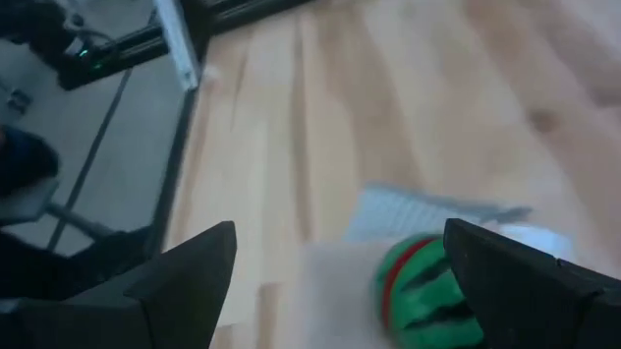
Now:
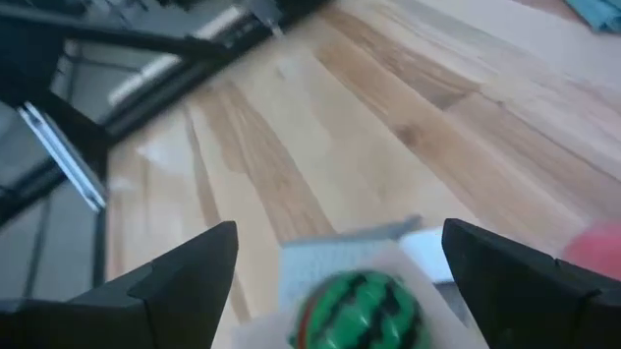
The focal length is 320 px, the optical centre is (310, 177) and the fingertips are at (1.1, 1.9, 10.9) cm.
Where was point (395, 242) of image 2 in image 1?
[497, 225]
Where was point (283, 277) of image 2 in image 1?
[360, 216]
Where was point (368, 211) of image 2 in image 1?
[469, 183]
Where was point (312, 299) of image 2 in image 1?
[408, 251]
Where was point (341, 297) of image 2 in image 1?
[439, 261]
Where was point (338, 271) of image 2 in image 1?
[430, 232]
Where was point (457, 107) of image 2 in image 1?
[619, 108]
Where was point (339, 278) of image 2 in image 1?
[437, 242]
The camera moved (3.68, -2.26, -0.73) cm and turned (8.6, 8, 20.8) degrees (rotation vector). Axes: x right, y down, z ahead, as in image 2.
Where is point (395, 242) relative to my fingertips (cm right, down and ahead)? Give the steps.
Same point in image 1: (497, 225)
Lens distortion: small
With the camera's turn undone = (497, 225) rotated by (-8.6, -8, -20.8) degrees = (457, 210)
Parallax in x = 457 - 395 = 62 px
Pixels from centre = 457 - 310 = 147 px
Depth = (focal length × move right - pixels from centre × move ahead) / parallax = (320 × 3.68 - 147 × (-0.73)) / 62 = (1177.6 - (-107.31)) / 62 = 1284.91 / 62 = 20.7 cm
Right of the camera = (x - centre x) × depth / focal length = (395 - 310) × 20.7 / 320 = 5.5 cm
Down from the camera = (y - centre y) × depth / focal length = (242 - 177) × 20.7 / 320 = 4.2 cm
Offset = (right, down, depth) - fingertips = (5.5, 4.2, 20.7) - (1.1, 1.9, 10.9) = (4.4, 2.3, 9.8) cm
Is that point where the fingertips would close? no
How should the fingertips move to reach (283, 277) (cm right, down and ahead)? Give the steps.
Same point in image 1: (360, 216)
Lens distortion: small
With the camera's turn undone = (360, 216) rotated by (-8.6, -8, -20.8) degrees = (336, 251)
Parallax in x = 336 - 283 = 53 px
Pixels from centre = 336 - 310 = 26 px
Depth = (focal length × move right - pixels from centre × move ahead) / parallax = (320 × 3.68 - 26 × (-0.73)) / 53 = (1177.6 - (-18.98)) / 53 = 1196.58 / 53 = 22.6 cm
Right of the camera = (x - centre x) × depth / focal length = (283 - 310) × 22.6 / 320 = -1.9 cm
Down from the camera = (y - centre y) × depth / focal length = (277 - 177) × 22.6 / 320 = 7.1 cm
Offset = (right, down, depth) - fingertips = (-1.9, 7.1, 22.6) - (1.1, 1.9, 10.9) = (-3.0, 5.2, 11.7) cm
Is that point where the fingertips would close? no
